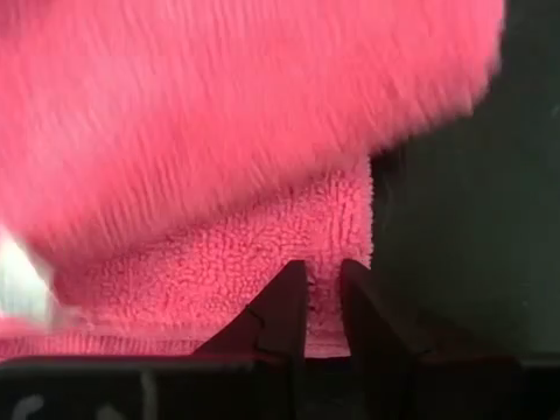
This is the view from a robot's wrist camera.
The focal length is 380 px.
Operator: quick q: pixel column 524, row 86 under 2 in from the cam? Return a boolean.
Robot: false
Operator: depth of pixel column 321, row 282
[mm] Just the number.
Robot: 114
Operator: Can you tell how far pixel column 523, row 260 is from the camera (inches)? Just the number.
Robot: 4.5
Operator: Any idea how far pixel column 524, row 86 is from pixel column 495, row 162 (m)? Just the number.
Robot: 0.029
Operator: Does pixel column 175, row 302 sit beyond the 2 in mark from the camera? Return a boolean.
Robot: true
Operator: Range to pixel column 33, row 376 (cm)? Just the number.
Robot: 3.6
